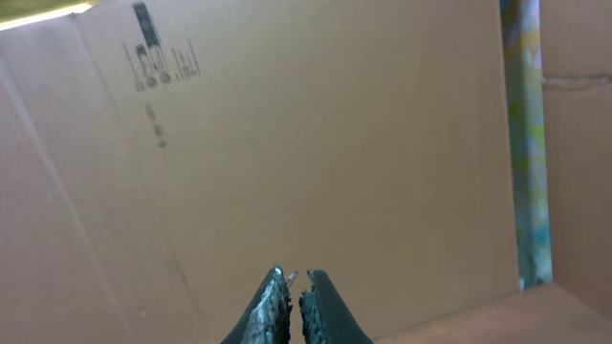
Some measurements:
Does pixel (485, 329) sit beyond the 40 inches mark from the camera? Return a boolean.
False

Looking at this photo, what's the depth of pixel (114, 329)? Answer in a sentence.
The range from the camera to pixel (114, 329) is 58.3 centimetres.

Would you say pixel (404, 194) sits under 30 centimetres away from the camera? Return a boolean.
False

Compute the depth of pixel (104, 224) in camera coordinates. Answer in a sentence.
The distance between the lens and pixel (104, 224) is 54.4 centimetres.

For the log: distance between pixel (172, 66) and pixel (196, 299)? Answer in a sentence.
A string stretched from pixel (172, 66) to pixel (196, 299) would measure 42.8 centimetres.

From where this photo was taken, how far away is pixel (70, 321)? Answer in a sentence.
Measured from the camera, pixel (70, 321) is 56.9 centimetres away.

